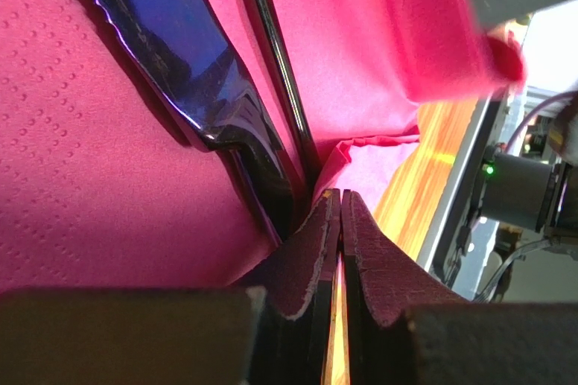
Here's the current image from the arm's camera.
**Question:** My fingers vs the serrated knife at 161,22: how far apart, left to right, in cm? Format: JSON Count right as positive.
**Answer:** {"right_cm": -2.8}

